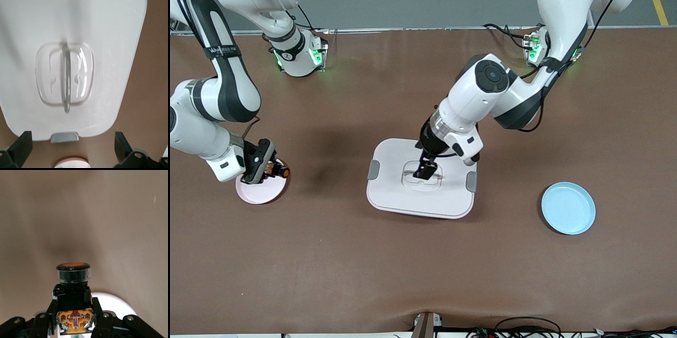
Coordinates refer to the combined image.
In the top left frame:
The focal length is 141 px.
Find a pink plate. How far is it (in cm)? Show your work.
Position in the image: (72, 164)
Edges: (56, 164), (89, 164)
Span in the image = 89 - 56 = 33 px
Actual span ≈ 15.4 cm
Depth = focal length · actual span / span in the image = 141 · 15.4 / 33 = 65.8 cm
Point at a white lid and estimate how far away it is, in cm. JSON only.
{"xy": [12, 52], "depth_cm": 20.3}
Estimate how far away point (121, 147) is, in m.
0.122
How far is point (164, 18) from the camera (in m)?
0.363
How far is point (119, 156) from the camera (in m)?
0.130
